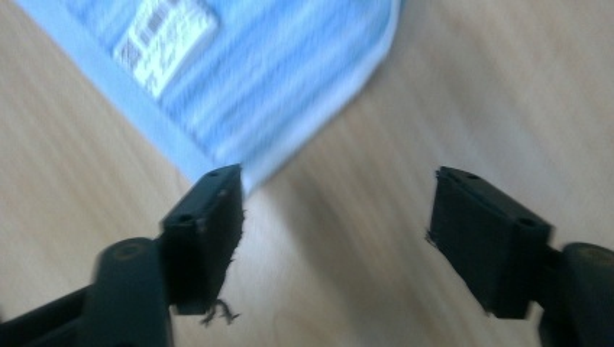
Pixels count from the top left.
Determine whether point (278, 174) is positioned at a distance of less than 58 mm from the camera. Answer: No
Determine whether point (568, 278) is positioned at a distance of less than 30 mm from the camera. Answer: No
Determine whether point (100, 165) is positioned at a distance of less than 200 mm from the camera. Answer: Yes
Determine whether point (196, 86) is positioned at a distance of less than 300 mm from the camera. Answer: Yes
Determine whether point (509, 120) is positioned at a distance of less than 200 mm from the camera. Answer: Yes
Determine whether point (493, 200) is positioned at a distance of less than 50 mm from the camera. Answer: No
